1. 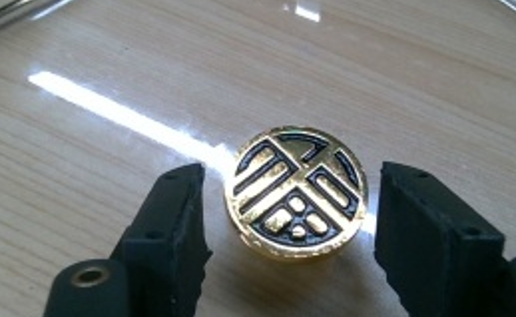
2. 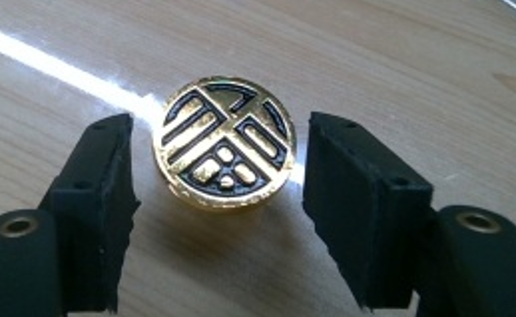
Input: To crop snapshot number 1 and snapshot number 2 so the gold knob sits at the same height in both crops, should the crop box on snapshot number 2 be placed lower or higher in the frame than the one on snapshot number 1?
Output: Higher.
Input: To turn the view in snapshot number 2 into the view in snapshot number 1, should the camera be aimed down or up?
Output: Up.
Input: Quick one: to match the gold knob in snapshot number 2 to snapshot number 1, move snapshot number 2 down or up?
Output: Down.
